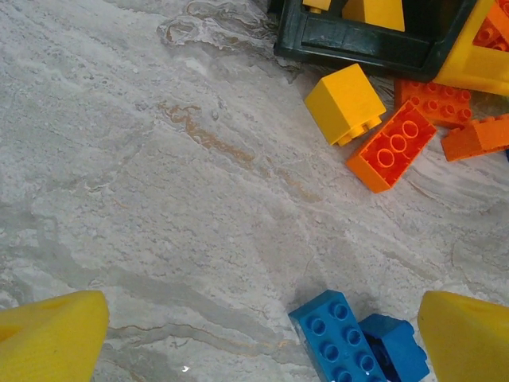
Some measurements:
If someone said the camera shows the orange brick at pixel [391, 146] on the gripper's right, would you agree or disagree?
Agree
Would the centre of the photo get closer to the orange brick at pixel [391, 146] if the orange brick at pixel [391, 146] were nudged slightly rightward?
No
